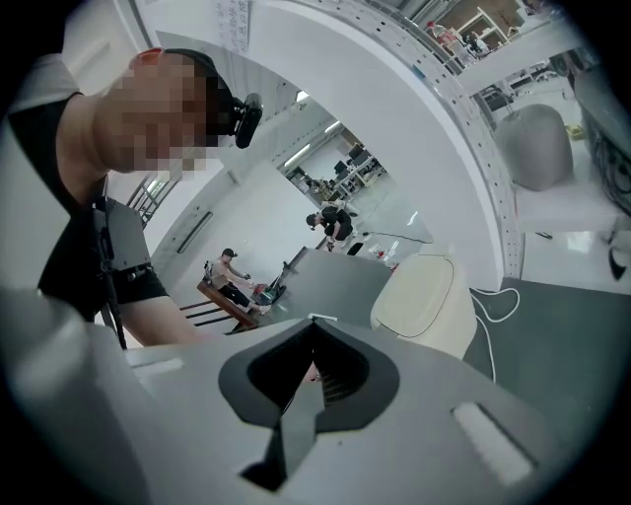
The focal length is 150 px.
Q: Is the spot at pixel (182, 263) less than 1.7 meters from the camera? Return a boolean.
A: false
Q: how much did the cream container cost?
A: can't tell from a photo
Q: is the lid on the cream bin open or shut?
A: the lid looks shut.
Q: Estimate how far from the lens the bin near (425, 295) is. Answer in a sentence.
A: From the look of it, the bin near (425, 295) is 0.3 meters from the camera.
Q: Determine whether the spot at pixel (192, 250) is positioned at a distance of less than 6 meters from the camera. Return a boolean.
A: true
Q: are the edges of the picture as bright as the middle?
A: no, the corners fade to black around a round, fisheye-style view.
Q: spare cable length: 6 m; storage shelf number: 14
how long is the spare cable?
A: the spare cable is 6 m long.
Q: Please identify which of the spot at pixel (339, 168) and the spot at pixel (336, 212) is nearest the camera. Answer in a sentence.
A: Looking at the spot at pixel (339, 168) and the spot at pixel (336, 212), the camera sits closer to the spot at pixel (336, 212).
